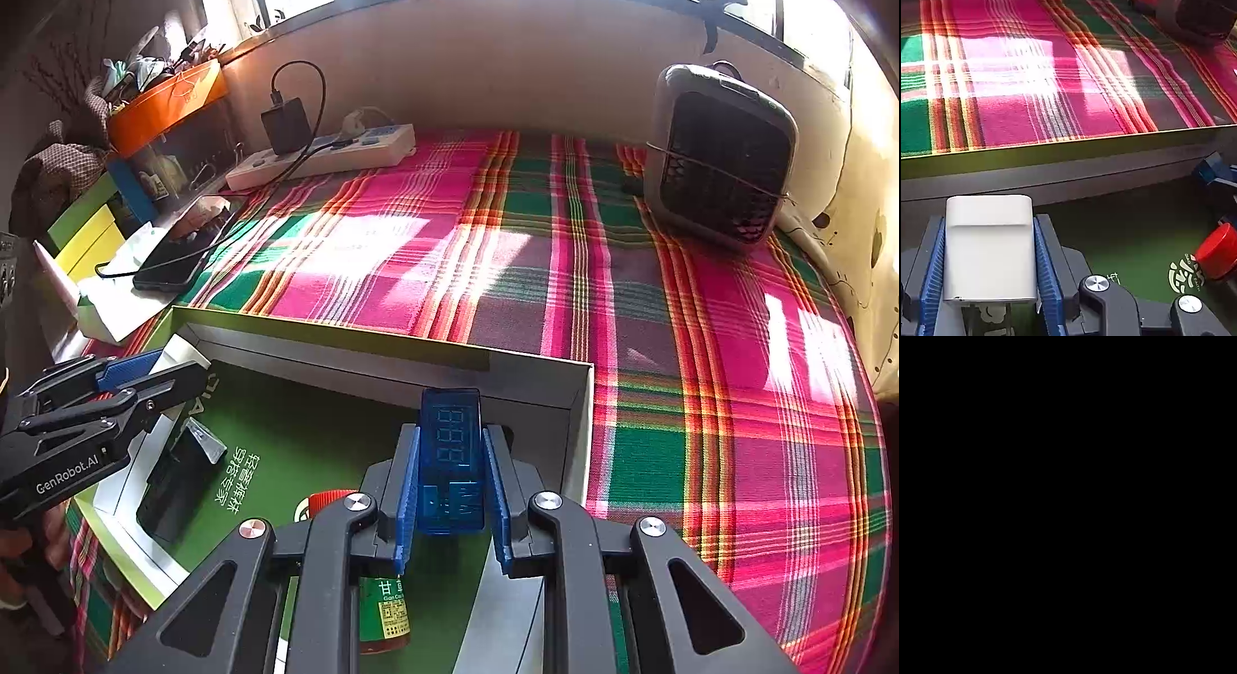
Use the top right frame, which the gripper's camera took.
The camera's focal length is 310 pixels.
Query: Depth of the plaid cloth at (1013, 63) from the viewer? Round it. Don't use digits.
Result: twenty-two centimetres
Query: i need the depth for the white charger at (989, 246)
Round it. Don't use digits.
Result: ten centimetres
Query: At what distance from the camera does the box at (1090, 149) appear? Round it. Don't use digits.
Result: sixteen centimetres
